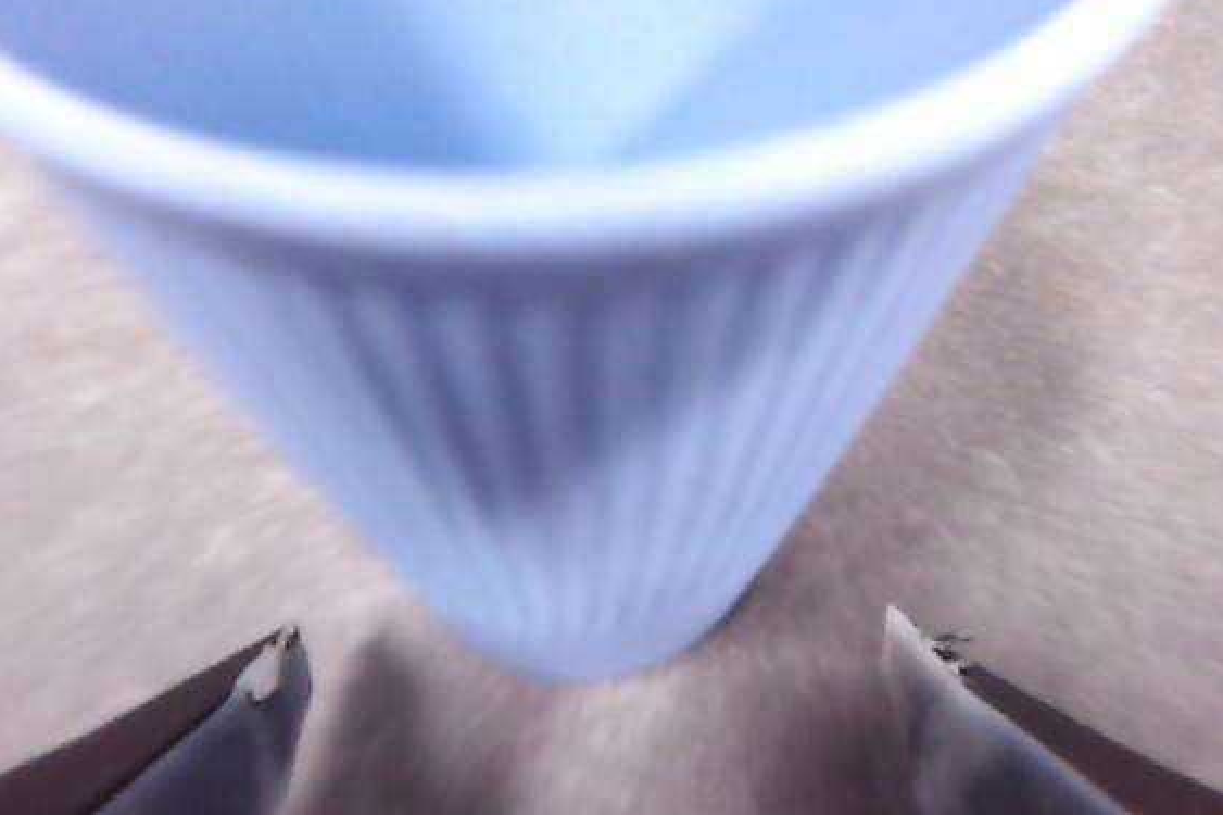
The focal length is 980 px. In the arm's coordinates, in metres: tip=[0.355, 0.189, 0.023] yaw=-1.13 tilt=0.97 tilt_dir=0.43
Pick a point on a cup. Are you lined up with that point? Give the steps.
Cup: at (546, 381)
Going straight down, the gripper lands at: (602, 653)
Offset right in the picture ≈ -0.005 m
Offset up in the picture ≈ -0.021 m (measured in the arm's xy plane; from this camera angle, the point appears above the landing spot)
Picture right, in the arm's axes = (cos(yaw), sin(yaw)) = (cos(-1.13), sin(-1.13)) = (0.427, -0.904)
Picture up, in the arm's axes = (-sin(yaw), cos(yaw)) = (0.904, 0.427)
Move = offset right * picture right + offset up * picture up = -0.005 * (0.427, -0.904) + (-0.021) * (0.904, 0.427) = (-0.021, -0.004) m
New position = tip + move = (0.355, 0.189) + (-0.021, -0.004) = (0.334, 0.185) m
Length of the move = sqrt((-0.021)^2 + (-0.004)^2) = 0.021 m
Lined up (within 0.02 m)? 0.021 >= 0.02, so no
